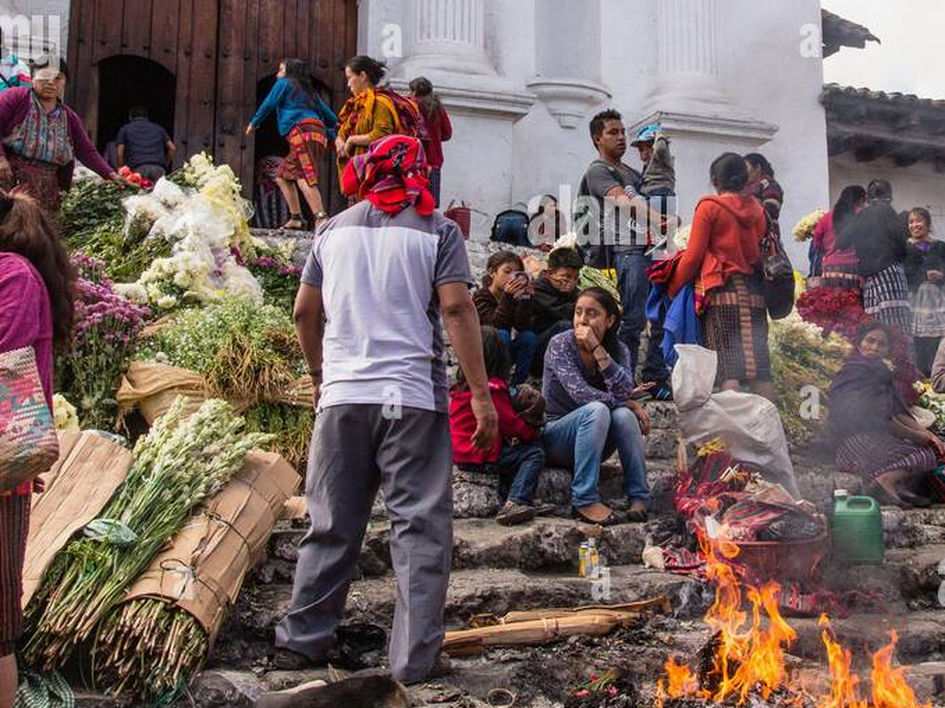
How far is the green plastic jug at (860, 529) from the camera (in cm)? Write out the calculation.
Edges: (857, 494), (857, 565)
True size ≈ 37.9 cm
Size in the image = 565 - 494 = 71 px
Focal length ≈ 1210 px
Depth = focal length · true size / size in the image = 1210 · 37.9 / 71 = 645.9 cm
